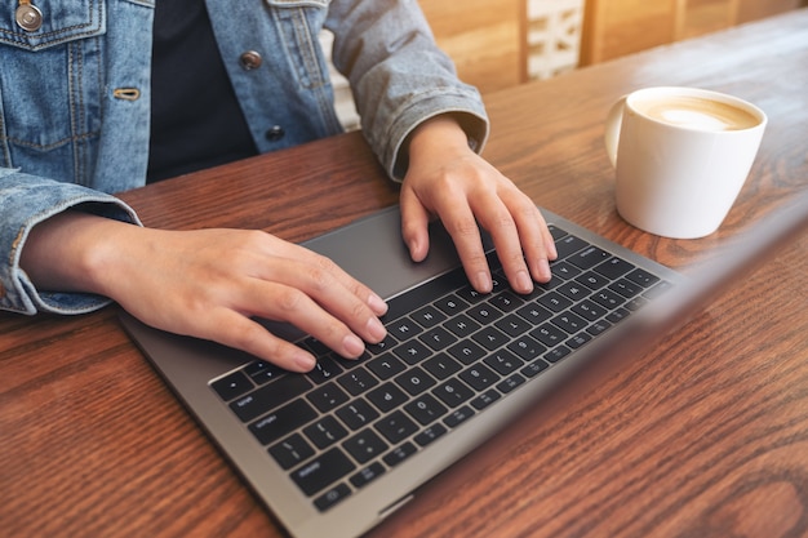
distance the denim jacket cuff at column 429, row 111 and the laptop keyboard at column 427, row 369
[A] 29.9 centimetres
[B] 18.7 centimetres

A

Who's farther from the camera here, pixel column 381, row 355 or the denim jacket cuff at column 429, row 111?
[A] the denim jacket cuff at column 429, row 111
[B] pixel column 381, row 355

A

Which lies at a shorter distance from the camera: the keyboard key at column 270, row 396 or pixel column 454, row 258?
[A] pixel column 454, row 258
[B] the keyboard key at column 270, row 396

B

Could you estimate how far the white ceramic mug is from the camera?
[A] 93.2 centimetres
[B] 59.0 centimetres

B

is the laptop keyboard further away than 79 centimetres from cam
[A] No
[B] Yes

A

